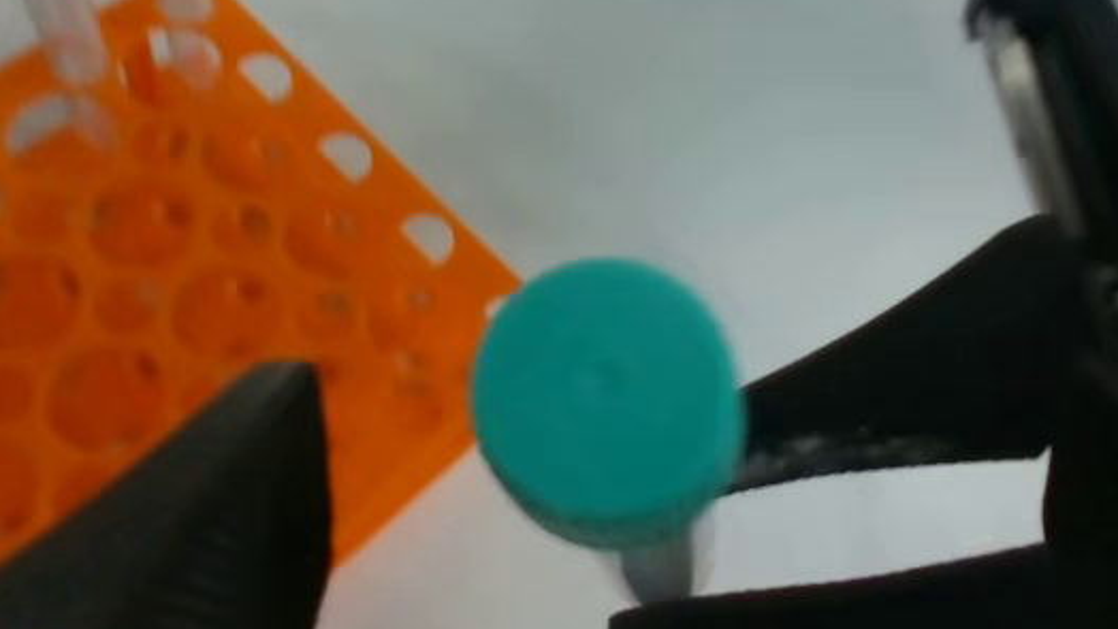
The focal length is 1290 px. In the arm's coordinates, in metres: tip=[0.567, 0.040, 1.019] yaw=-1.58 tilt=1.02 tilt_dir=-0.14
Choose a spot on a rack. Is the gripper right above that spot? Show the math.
Rack: pixel (90, 337)
Where the gripper would land: (694, 446)
Offset right in the picture ≈ -0.105 m
Offset up in the picture ≈ 0.100 m
Picture right, in the arm's axes = (cos(yaw), sin(yaw)) = (cos(-1.58), sin(-1.58)) = (-0.009, -1.000)
Picture up, in the arm's axes = (-sin(yaw), cos(yaw)) = (1.000, -0.009)
Move = offset right * picture right + offset up * picture up = -0.105 * (-0.009, -1.000) + 0.100 * (1.000, -0.009) = (0.101, 0.104) m
Target = tip + move = (0.567, 0.040) + (0.101, 0.104) = (0.668, 0.144) m
Distance to move = sqrt(0.101^2 + 0.104^2) = 0.145 m
Lined up (within 0.02 m)? 0.145 >= 0.02, so no
